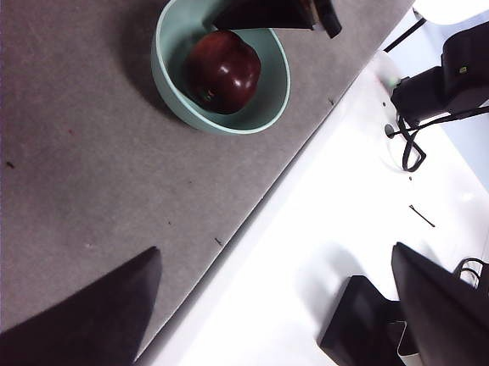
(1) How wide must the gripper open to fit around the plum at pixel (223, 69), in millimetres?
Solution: 63
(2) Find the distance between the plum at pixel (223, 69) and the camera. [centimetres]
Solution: 30.5
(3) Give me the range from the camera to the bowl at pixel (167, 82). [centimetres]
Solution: 26.9
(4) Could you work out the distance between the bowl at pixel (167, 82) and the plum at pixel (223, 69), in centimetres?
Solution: 5.2
